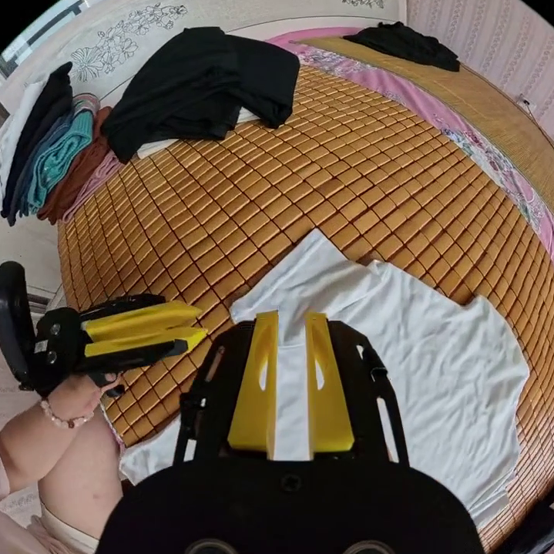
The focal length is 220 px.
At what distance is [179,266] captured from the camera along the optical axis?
0.265 m

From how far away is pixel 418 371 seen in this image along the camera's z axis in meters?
0.191

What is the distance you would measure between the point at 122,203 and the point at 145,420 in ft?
1.172

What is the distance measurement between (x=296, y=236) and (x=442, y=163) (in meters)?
0.296

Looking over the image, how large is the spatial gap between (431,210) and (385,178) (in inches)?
3.08

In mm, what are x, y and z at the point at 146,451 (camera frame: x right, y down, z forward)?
(-175, 214, 190)

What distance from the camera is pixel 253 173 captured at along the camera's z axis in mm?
299

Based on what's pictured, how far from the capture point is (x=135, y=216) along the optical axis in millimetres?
311

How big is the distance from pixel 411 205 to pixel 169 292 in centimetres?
33.9

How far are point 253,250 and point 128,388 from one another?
0.245 meters

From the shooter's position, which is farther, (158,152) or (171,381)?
(158,152)

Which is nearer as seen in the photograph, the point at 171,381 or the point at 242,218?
the point at 171,381

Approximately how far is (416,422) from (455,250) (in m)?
0.222

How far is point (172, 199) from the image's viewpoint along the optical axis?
0.308 meters

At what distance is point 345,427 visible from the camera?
0.177ft

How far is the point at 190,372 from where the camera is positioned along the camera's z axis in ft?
0.727

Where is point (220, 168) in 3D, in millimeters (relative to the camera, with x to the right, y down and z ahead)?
(-87, -170, 314)

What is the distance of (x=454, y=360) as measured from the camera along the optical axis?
0.611 feet

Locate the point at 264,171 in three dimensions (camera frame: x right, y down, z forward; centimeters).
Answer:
(-1.9, -15.2, 29.8)

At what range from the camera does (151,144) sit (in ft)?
1.097

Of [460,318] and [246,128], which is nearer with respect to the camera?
[460,318]
